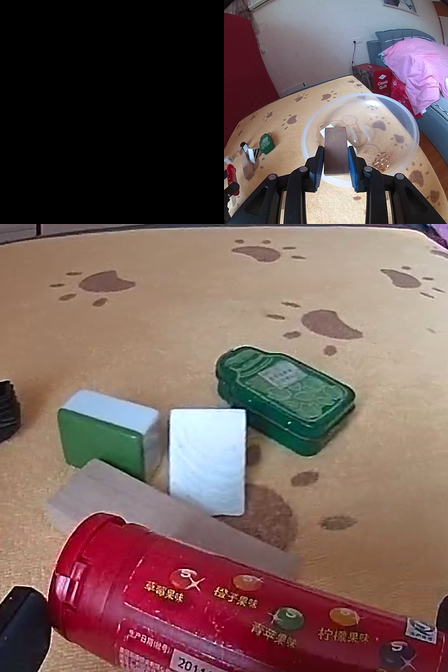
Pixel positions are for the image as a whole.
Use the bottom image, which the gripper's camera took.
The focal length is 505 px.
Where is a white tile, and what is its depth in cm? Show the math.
Position in the image: (208, 460)
Edges: (167, 461), (246, 462)
Apparent size = √((246 − 167)² + (462 − 461)²) = 79 px
Physical size ≈ 3.1 cm
Depth = focal length × physical size ÷ apparent size = 505 × 3.1 ÷ 79 = 19.8 cm
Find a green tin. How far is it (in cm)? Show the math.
Position in the image: (285, 398)
Edges: (216, 362), (339, 428)
Apparent size = √((339 − 216)² + (428 − 362)²) = 140 px
Physical size ≈ 6.8 cm
Depth = focal length × physical size ÷ apparent size = 505 × 6.8 ÷ 140 = 24.5 cm
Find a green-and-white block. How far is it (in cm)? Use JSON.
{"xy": [106, 430], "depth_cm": 19.1}
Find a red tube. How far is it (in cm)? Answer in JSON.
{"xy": [248, 639], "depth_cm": 9.6}
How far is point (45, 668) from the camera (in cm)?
14.1
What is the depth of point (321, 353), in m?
0.300
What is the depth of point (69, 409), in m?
0.195
